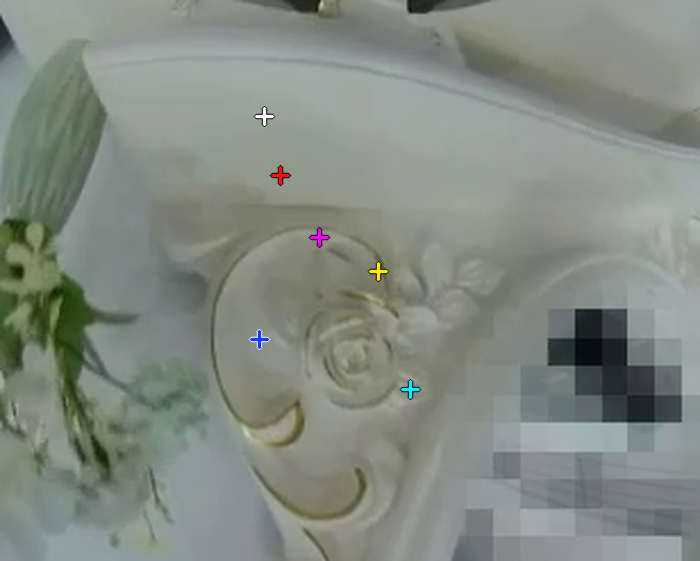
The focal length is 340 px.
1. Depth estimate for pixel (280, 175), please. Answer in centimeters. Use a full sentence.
The camera's distance to pixel (280, 175) comes out to 19.1 cm.
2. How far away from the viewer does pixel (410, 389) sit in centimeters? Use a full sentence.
From the viewpoint of this photo, pixel (410, 389) is 22.5 cm away.
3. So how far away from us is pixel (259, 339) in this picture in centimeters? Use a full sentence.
The depth of pixel (259, 339) is 20.7 cm.
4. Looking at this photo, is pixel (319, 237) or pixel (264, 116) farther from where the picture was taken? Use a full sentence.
As for pixel (319, 237) and pixel (264, 116), the farther away is pixel (319, 237).
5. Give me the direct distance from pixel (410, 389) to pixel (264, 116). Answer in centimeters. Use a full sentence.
The direct distance between pixel (410, 389) and pixel (264, 116) works out to 18.3 cm.
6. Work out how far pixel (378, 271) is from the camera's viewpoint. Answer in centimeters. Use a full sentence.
Pixel (378, 271) is at a depth of 23.2 cm.
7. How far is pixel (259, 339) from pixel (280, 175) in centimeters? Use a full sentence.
The real-world distance between pixel (259, 339) and pixel (280, 175) is approximately 9.7 cm.
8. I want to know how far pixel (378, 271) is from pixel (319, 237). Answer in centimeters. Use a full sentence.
The vector from pixel (378, 271) to pixel (319, 237) has a length of 4.6 cm.
